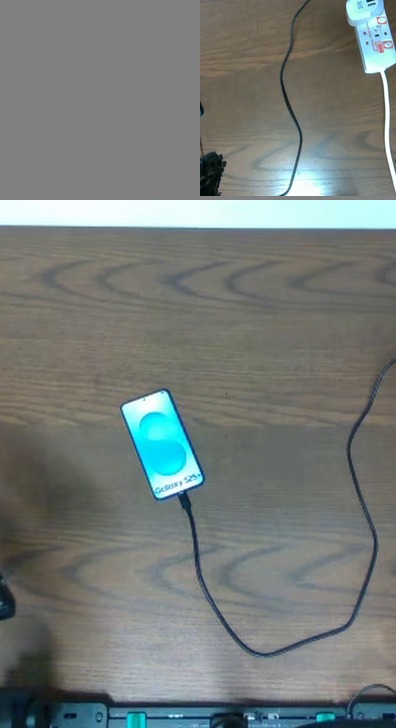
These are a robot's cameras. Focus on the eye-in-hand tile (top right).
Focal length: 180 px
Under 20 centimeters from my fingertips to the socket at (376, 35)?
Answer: no
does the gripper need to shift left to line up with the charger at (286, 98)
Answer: yes
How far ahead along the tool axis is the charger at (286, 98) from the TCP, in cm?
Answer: approximately 29.1 centimeters
